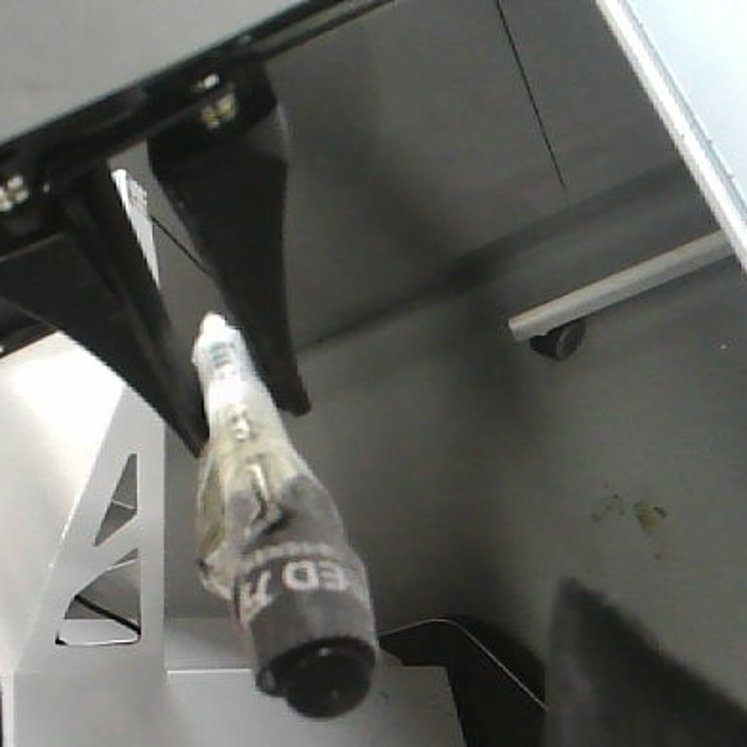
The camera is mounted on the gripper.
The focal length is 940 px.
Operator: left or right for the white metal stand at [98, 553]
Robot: I'm going with left.
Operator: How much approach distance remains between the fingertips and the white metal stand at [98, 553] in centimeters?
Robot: Around 36.8 cm forward.
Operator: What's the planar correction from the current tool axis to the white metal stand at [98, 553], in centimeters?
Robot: You'd move 9.6 cm left and 17.4 cm down.
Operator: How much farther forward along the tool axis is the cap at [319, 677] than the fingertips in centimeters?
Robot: 0.9 cm forward.
